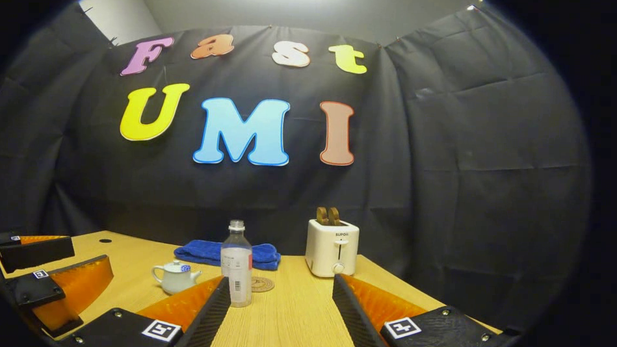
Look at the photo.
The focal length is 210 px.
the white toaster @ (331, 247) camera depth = 481 mm.
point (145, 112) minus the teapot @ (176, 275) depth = 353 mm.
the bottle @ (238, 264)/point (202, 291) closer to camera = Point (202, 291).
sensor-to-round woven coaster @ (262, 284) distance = 406 mm.
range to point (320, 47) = 916 mm.
